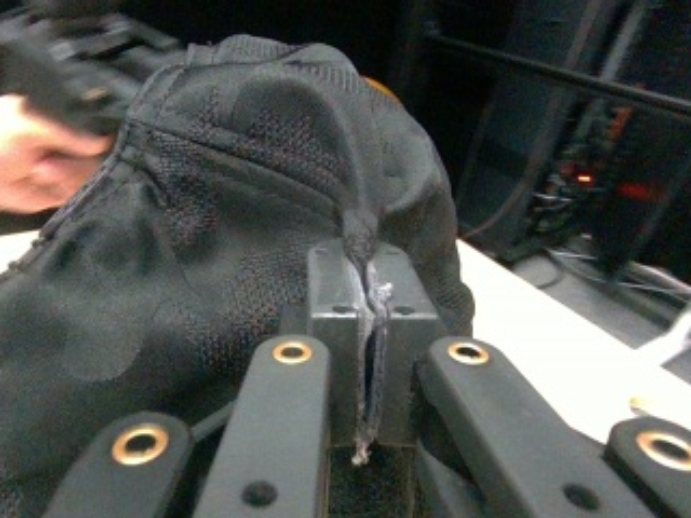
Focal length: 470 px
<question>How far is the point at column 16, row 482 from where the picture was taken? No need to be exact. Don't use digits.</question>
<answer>ten centimetres</answer>
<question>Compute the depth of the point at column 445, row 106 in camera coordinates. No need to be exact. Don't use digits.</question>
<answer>one hundred seventy-three centimetres</answer>
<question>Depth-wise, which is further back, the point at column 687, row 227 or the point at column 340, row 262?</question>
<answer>the point at column 687, row 227</answer>
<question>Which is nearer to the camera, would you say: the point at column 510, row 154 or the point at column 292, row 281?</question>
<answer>the point at column 292, row 281</answer>
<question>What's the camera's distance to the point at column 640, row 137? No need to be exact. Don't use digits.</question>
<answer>one hundred eighty centimetres</answer>
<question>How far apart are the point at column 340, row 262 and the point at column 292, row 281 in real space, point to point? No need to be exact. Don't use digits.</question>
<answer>two centimetres</answer>
